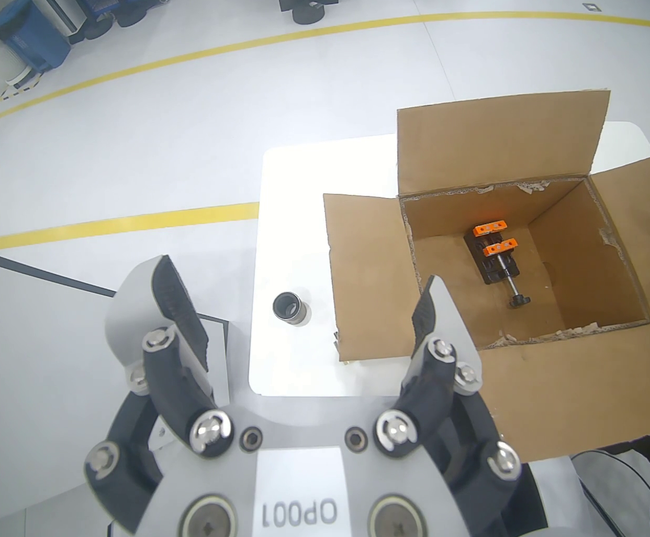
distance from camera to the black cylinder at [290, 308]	446 mm.
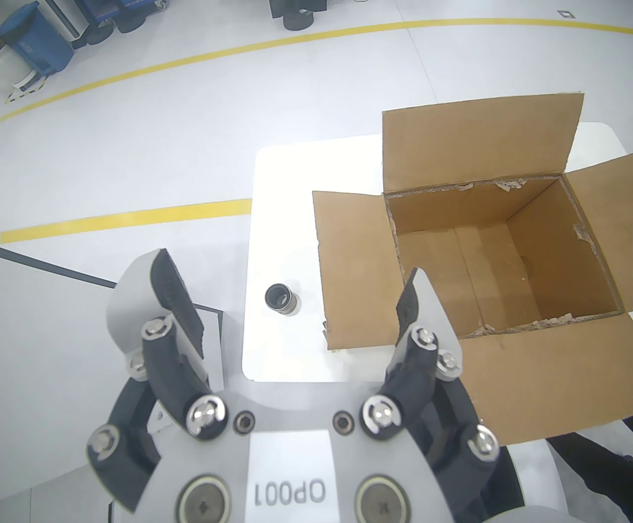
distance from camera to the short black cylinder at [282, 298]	444 mm.
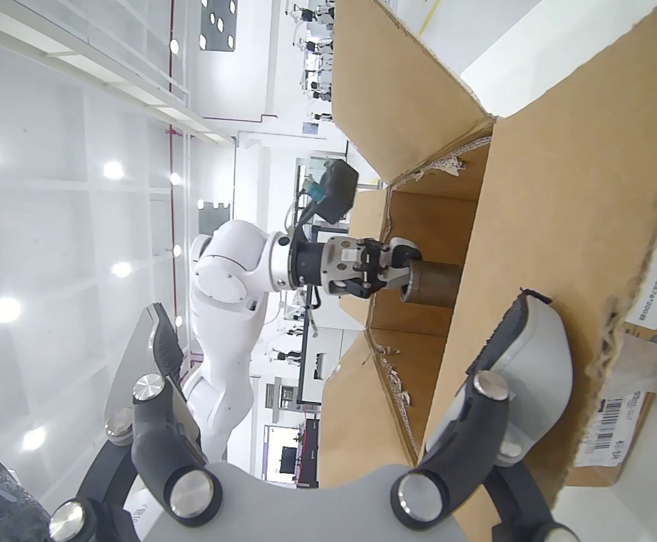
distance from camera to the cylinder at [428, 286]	352 mm.
